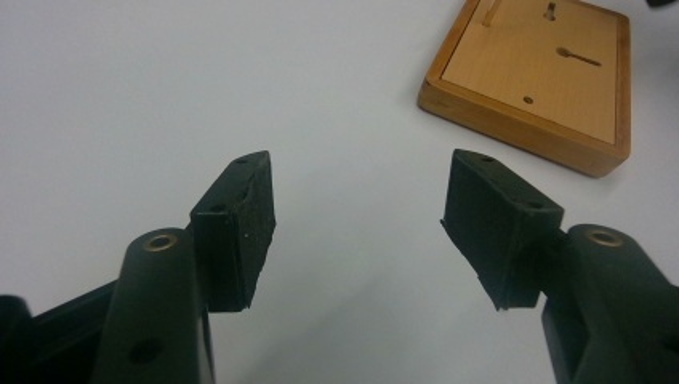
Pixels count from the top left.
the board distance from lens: 24.5 cm
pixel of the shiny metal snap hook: Not found
